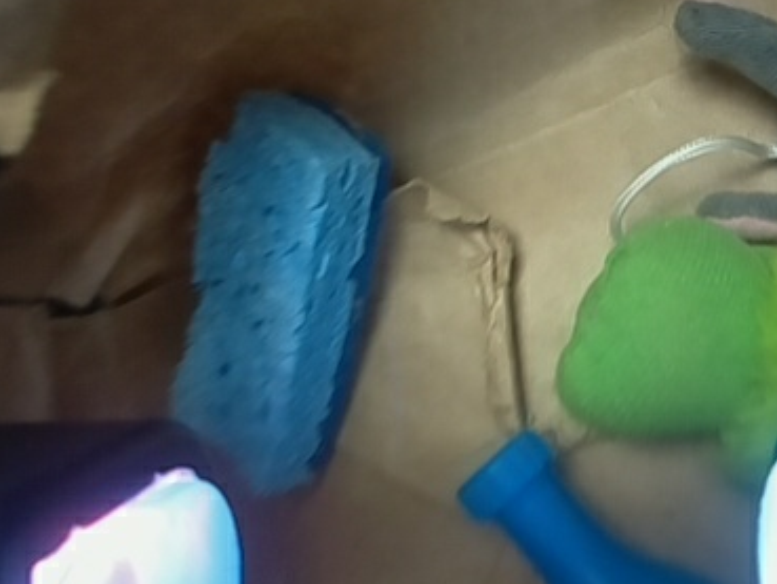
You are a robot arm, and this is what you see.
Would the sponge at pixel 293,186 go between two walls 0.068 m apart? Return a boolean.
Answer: true
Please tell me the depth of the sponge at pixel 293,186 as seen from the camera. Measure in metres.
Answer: 0.125 m
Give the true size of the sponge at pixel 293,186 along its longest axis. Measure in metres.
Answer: 0.070 m
